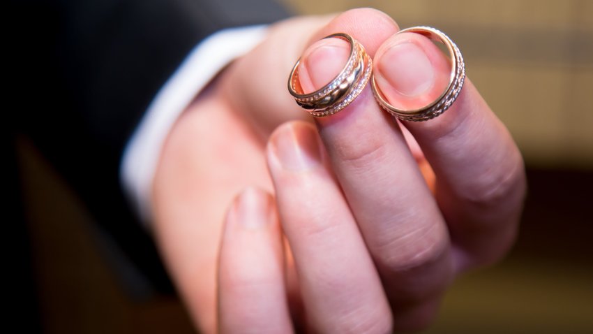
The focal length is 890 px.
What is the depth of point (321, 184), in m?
0.230
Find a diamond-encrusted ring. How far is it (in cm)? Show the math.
Location: (444, 96)
Endpoints: (405, 120), (454, 43)
Size in pixels = √((454 - 405)² + (120 - 43)²) = 91 px
Physical size ≈ 2.0 cm
Distance from the camera = focal length × physical size / size in pixels = 890 × 2.0 / 91 = 19.6 cm
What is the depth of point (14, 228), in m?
0.377
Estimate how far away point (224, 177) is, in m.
0.282
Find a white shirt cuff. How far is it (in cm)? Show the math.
Location: (174, 106)
Endpoints: (125, 190), (234, 28)
Size in pixels = √((234 - 125)² + (190 - 28)²) = 195 px
Physical size ≈ 6.6 cm
Distance from the camera = focal length × physical size / size in pixels = 890 × 6.6 / 195 = 30.1 cm
